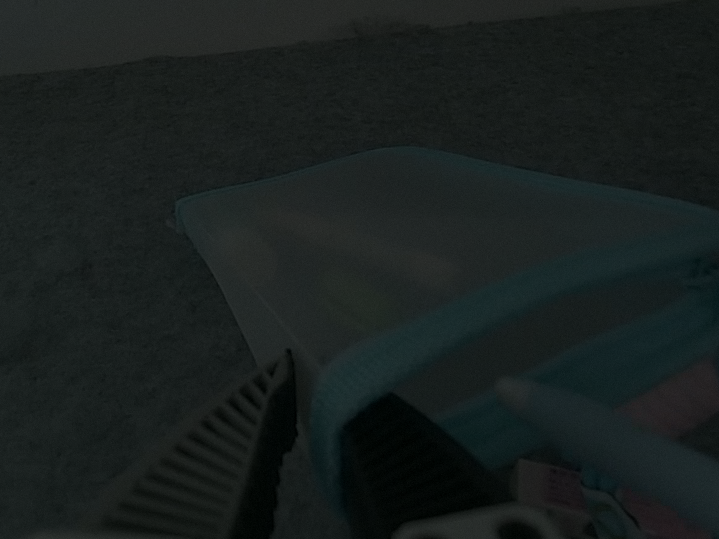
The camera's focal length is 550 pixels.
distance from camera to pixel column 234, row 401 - 10.5 centimeters.
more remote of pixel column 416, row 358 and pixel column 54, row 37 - Pixel column 54, row 37.
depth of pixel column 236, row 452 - 9.0 centimeters.
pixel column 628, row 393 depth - 12.6 centimeters.
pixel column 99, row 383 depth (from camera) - 23.6 centimeters.
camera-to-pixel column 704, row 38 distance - 38.9 centimeters.
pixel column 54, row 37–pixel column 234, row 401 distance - 39.8 centimeters.
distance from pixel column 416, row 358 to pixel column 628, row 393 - 5.9 centimeters.
